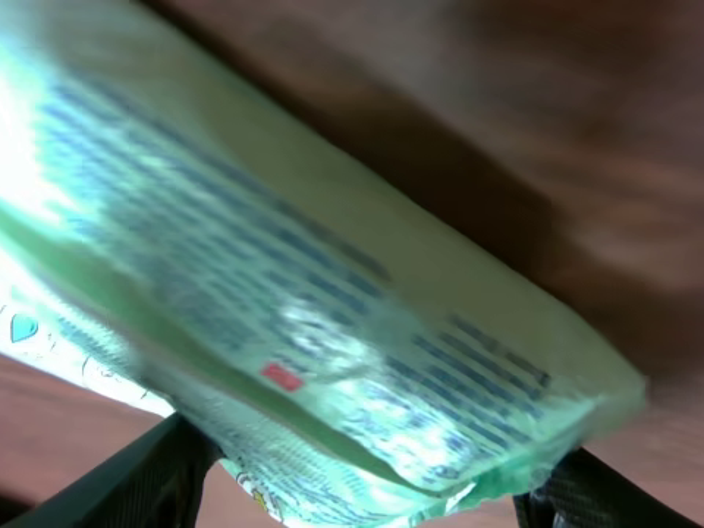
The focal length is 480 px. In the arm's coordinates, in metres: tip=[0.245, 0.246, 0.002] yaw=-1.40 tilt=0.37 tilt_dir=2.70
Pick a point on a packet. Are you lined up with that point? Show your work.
Packet: pixel (147, 239)
Spot straight below the gripper: (358, 436)
Gap right in the image ≈ -0.029 m
Gap up in the image ≈ 0.047 m
Image right, in the arm's axes = (cos(yaw), sin(yaw)) = (cos(-1.40), sin(-1.40)) = (0.170, -0.985)
Image up, in the arm's axes = (-sin(yaw), cos(yaw)) = (0.985, 0.170)
Move = gap right × image right + gap up × image up = -0.029 × (0.170, -0.985) + 0.047 × (0.985, 0.170) = (0.041, 0.037) m
New position = tip + move = (0.245, 0.246) + (0.041, 0.037) = (0.286, 0.283) m
Distance to move = √(0.041² + 0.037²) = 0.055 m
Lined up (within 0.02 m)? 0.055 ≥ 0.02, so no
